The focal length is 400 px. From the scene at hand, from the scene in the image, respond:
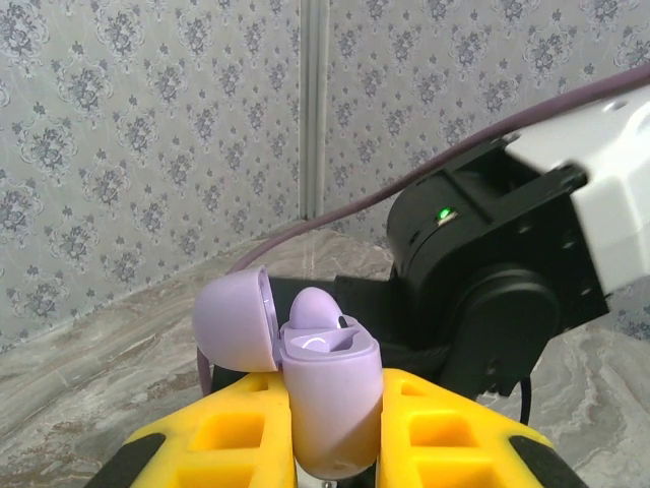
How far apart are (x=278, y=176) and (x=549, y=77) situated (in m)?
0.512

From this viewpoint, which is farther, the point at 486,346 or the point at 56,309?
the point at 56,309

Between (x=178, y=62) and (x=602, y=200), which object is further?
(x=178, y=62)

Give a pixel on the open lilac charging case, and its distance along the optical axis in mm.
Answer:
(331, 403), 73 mm

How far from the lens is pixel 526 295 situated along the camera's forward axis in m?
0.128

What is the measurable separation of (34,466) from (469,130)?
0.715 metres

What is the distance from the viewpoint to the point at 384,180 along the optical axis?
80.3 cm

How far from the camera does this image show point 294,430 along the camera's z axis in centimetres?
7.5

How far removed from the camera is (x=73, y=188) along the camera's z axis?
0.523 m

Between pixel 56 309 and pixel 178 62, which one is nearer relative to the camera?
pixel 56 309

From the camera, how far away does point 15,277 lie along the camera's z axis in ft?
1.634

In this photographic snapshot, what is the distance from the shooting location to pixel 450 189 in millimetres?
168

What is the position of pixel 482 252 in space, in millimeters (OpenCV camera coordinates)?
(52, 3, 135)

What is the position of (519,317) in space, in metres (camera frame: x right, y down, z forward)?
(0.063, 0.024, 0.132)

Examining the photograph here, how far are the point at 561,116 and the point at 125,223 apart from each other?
0.590 meters

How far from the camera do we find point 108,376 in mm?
462

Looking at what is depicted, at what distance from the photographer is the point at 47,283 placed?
53.0cm

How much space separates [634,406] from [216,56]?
74.5 cm
